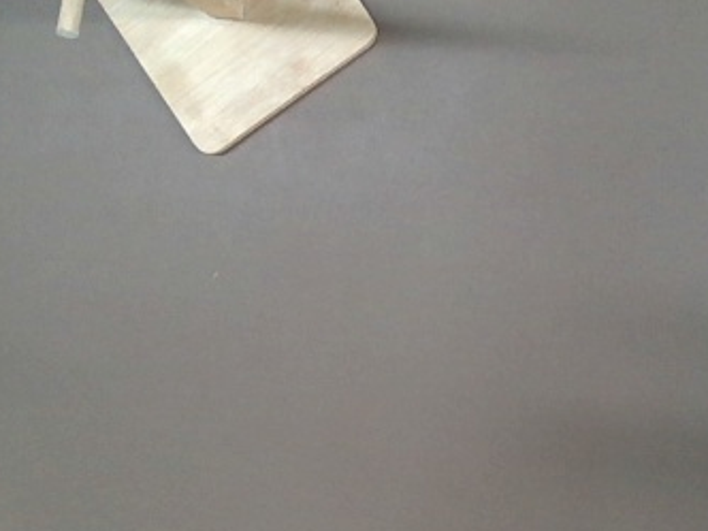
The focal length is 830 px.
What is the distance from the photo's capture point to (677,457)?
59.4 centimetres

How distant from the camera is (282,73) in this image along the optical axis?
623 mm

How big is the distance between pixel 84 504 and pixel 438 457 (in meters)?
0.294

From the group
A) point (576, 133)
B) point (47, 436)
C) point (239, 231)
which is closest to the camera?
point (576, 133)

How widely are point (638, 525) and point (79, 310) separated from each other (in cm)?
46.7

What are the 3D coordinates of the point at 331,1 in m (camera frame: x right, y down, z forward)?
(-0.015, -0.191, 0.612)

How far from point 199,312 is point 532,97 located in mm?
300

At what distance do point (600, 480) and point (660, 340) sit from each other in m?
0.116

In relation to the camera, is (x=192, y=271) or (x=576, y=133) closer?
(x=576, y=133)

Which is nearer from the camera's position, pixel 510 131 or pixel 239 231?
pixel 510 131

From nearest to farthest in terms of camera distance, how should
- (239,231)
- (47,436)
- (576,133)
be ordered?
1. (576,133)
2. (239,231)
3. (47,436)

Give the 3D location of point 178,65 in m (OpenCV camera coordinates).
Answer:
(-0.130, -0.149, 0.638)

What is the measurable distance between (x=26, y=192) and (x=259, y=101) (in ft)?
0.661

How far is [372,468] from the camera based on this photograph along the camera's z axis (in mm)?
638

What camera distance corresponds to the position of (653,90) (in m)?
0.581

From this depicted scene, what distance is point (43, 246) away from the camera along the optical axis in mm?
674

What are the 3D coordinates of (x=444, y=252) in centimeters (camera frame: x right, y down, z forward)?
(6.8, -0.9, 61.6)

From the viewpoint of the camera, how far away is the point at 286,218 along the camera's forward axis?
0.637 metres

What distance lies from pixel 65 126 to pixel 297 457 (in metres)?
0.312

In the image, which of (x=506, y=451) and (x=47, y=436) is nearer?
(x=506, y=451)

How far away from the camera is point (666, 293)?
588mm

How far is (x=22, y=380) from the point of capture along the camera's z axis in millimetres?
685

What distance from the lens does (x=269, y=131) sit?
63.4 cm
